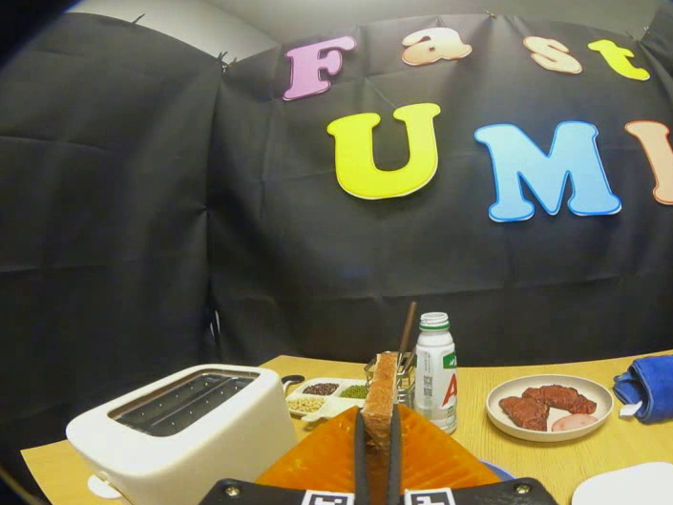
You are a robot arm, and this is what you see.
Prompt: Guess how far the white bottle located at (435, 370) is from the lens.
[A] 14.0 in
[B] 6.6 in
Response: [A]

Prompt: What's the spatial distance between the white bottle located at (435, 370) and the white toaster located at (185, 435)?
[A] 2.8 in
[B] 5.8 in
[C] 1.3 in
[D] 12.2 in
Response: [D]

Prompt: The surface at (385, 282) and the surface at (285, 252): which is further from the camera?
[A] the surface at (385, 282)
[B] the surface at (285, 252)
Response: [B]

Prompt: Which is further into the scene, the white toaster located at (185, 435) or the surface at (239, 349)?
[A] the surface at (239, 349)
[B] the white toaster located at (185, 435)
Response: [A]

Prompt: Distance of the surface at (250, 224) from the lens?
[A] 77.4 in
[B] 36.9 in
Response: [B]

Prompt: Compute the depth of the surface at (297, 72) in camera coordinates.
[A] 7.1 in
[B] 12.4 in
[C] 21.8 in
[D] 38.3 in
Response: [D]

Prompt: Is the surface at (471, 470) set back farther from the camera than the surface at (291, 183)?
[A] Yes
[B] No
Response: [B]

